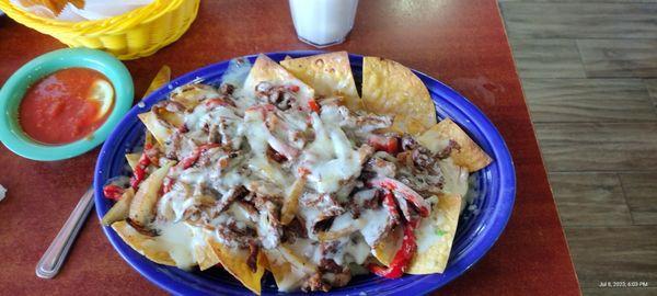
How far away does the tortilla chip at (x=424, y=238) sit from the point where this was shot? Tell me briefly.
Roughly 25.2 inches.
Which is at less depth: the red bell pepper strip at (x=403, y=192) or the red salsa at (x=65, y=106)? Tell me briefly.
The red bell pepper strip.
Guess how far the spot at pixel (x=152, y=78) is from the lens. Tell me briefly.
Roughly 30.7 inches from the viewpoint.
What's the camera depth reading for the spot at pixel (x=338, y=163)? Tell me briefly.
25.1 inches, roughly.
So is the spot at pixel (x=427, y=243) further from the camera than 40 inches, would you say? (Y/N)
N
